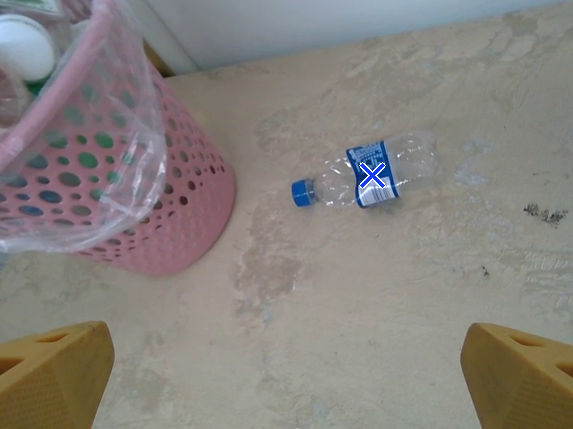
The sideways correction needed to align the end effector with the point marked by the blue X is 83 millimetres to the right.
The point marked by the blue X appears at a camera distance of 351 millimetres.
